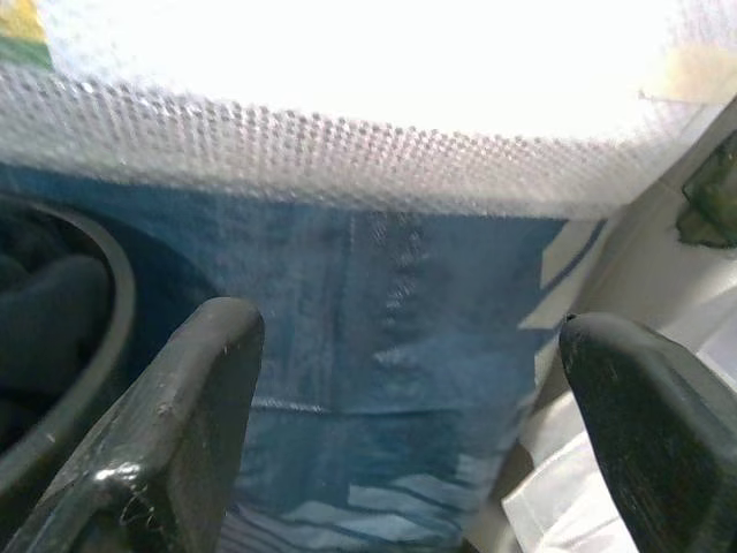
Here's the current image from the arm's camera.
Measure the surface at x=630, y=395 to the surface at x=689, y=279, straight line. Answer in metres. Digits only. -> 0.485
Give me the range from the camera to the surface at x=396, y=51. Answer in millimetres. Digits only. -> 244
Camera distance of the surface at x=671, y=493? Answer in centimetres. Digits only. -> 6.6
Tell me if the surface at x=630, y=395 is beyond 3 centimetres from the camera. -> yes
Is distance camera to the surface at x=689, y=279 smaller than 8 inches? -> no
